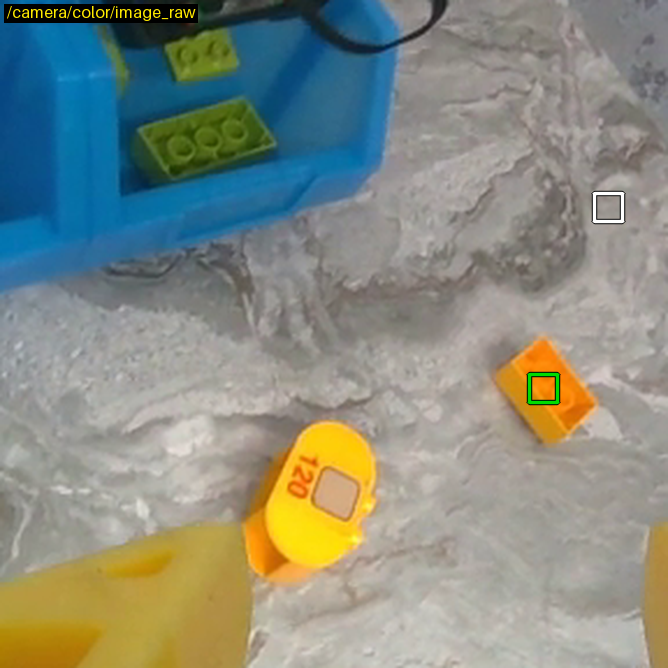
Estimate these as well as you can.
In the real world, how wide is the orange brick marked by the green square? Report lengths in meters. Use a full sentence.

Side to side, the width of the orange brick marked by the green square is about 0.048 m.

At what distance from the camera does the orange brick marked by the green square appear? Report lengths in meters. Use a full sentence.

The range from the camera to the orange brick marked by the green square is 0.480 m.

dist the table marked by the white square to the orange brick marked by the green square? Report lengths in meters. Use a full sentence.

distance from the table marked by the white square to the orange brick marked by the green square is roughly 0.182 m

